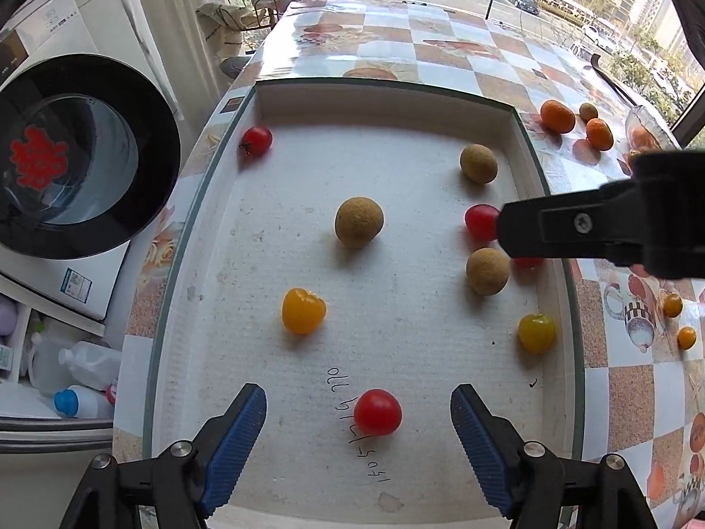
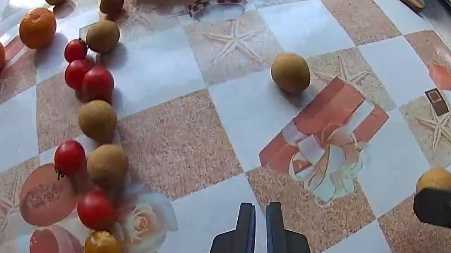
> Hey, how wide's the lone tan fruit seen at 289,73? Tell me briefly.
Around 2.5 centimetres, I'd say.
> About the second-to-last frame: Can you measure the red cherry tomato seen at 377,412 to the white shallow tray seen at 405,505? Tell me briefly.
Around 5.6 centimetres.
